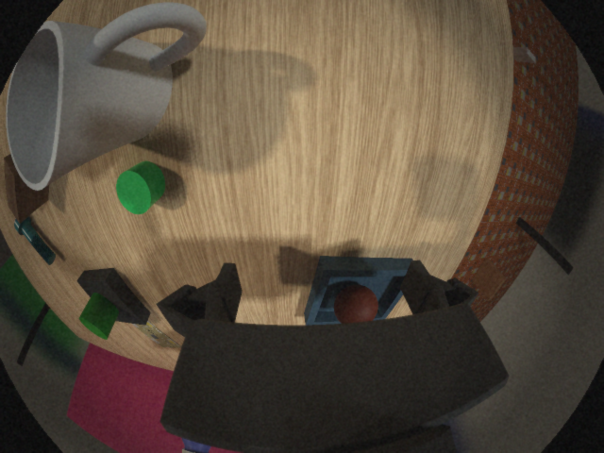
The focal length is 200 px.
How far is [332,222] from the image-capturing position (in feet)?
0.476

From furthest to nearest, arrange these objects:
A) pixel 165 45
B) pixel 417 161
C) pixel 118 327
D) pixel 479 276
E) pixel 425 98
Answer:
1. pixel 479 276
2. pixel 118 327
3. pixel 417 161
4. pixel 425 98
5. pixel 165 45

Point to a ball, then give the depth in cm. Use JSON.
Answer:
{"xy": [356, 304], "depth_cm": 15.1}

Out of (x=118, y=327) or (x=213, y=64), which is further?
(x=118, y=327)

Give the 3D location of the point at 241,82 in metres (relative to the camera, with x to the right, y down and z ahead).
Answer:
(-0.033, -0.079, 0.090)

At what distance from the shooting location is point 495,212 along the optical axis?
4.408 feet

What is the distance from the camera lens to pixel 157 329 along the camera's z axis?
0.715 feet

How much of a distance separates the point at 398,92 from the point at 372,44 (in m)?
0.034

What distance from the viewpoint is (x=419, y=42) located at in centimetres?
7.7

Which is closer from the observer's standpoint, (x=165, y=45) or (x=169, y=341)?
(x=165, y=45)

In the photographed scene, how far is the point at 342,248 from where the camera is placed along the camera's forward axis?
0.159 meters

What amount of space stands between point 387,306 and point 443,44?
240mm

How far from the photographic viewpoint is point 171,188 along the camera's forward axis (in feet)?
0.387

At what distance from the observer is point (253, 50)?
8.0 cm

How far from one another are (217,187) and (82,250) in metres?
0.204

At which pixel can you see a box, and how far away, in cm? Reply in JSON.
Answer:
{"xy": [115, 294], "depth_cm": 14.6}

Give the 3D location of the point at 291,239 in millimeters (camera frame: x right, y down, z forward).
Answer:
(-8, 9, 150)

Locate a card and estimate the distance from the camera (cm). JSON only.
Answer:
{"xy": [157, 335], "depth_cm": 22.8}

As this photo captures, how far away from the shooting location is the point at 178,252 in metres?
0.147

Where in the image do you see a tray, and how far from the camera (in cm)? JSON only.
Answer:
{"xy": [354, 268], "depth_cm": 15.3}

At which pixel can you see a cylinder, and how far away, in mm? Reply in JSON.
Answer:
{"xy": [141, 187], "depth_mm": 95}

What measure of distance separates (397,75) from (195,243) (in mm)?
184
